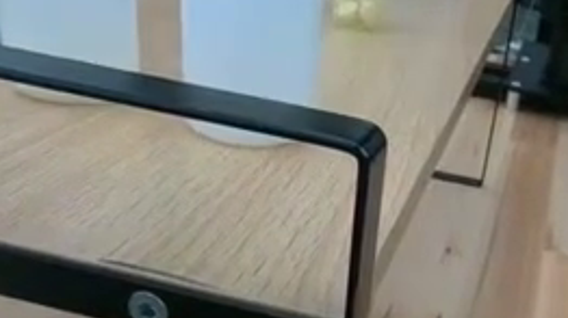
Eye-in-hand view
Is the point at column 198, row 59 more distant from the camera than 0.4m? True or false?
False
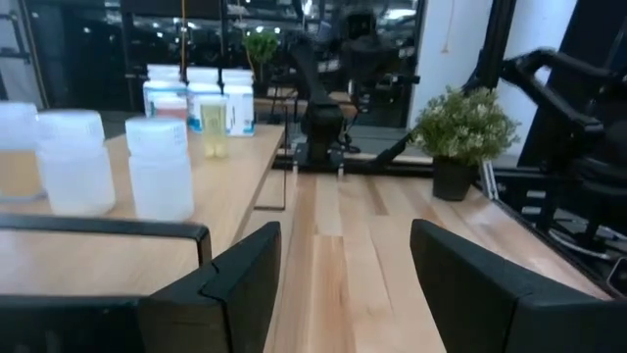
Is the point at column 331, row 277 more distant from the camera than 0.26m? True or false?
True
